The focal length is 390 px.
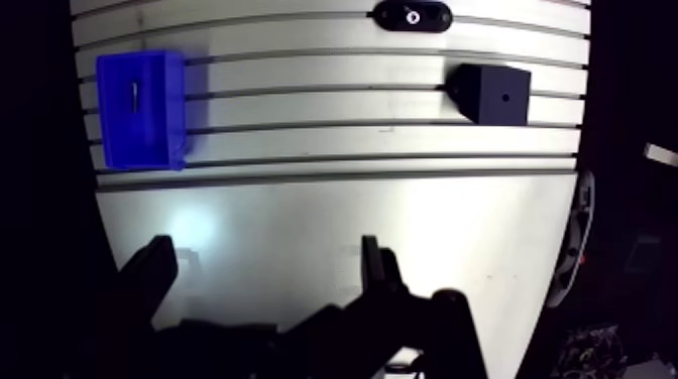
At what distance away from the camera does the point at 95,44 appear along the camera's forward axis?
1.504 ft

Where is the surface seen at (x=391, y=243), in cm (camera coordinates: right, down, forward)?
(8.9, 6.8, 59.8)

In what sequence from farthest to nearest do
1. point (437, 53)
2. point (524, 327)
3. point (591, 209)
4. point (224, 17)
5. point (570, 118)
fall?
point (524, 327) → point (591, 209) → point (570, 118) → point (437, 53) → point (224, 17)

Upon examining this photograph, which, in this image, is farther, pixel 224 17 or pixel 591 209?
pixel 591 209

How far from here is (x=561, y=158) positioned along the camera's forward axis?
563 mm

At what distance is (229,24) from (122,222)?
35.0 cm

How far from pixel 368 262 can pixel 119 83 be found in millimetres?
468

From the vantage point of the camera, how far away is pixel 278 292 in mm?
628

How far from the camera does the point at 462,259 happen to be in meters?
0.619

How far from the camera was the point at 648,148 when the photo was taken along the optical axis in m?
1.595

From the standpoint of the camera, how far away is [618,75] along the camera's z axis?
144.5cm

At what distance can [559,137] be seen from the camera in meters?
0.546

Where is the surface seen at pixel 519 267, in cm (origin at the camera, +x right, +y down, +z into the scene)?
(33.1, 12.2, 63.3)

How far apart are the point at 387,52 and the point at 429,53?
5.8 cm

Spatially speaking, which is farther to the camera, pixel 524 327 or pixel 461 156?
pixel 524 327

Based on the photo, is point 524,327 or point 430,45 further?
point 524,327

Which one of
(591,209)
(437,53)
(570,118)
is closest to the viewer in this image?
(437,53)

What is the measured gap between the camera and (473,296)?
654mm

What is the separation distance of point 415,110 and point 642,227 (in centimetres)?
224.0

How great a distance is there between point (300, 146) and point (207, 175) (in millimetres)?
145

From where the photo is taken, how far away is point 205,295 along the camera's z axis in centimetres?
62.3

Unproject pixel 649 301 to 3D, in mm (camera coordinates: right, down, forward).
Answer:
(2345, 762, 2104)
